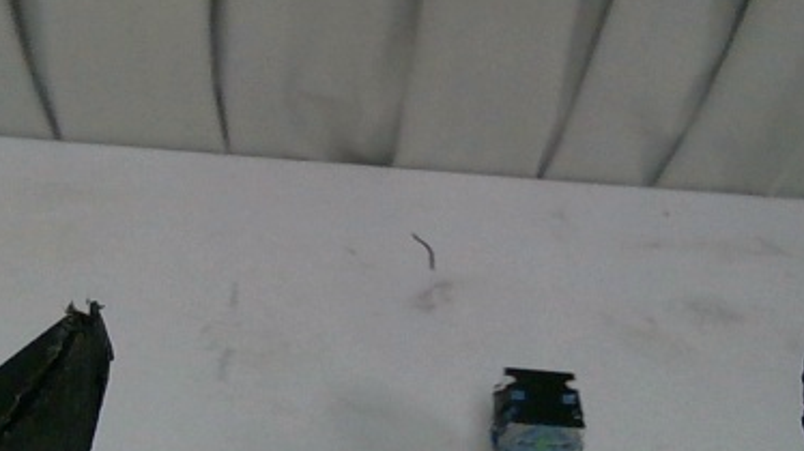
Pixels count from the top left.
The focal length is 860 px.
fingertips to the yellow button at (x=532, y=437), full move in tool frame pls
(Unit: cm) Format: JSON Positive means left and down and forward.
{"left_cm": -6.1, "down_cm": 21.9, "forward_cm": 17.1}

